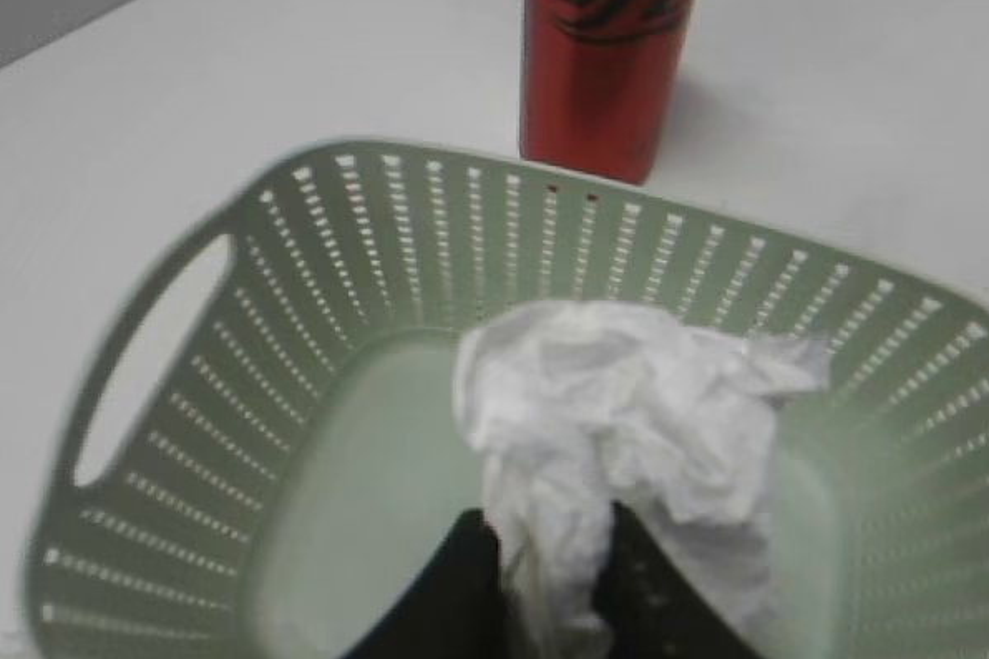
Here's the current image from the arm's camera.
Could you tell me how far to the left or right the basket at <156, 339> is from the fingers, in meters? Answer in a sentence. Centering the tool tip on the basket at <156, 339> calls for a sideways translation of 0.132 meters left.
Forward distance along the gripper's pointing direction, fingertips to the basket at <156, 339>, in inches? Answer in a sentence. The approach-axis offset between the TCP and the basket at <156, 339> is 6.5 inches.
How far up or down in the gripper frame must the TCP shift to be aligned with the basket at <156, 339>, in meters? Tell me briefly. It's 0.025 meters down in the gripper's frame.
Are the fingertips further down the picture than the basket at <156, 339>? Yes.
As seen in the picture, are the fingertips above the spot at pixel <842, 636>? Yes.
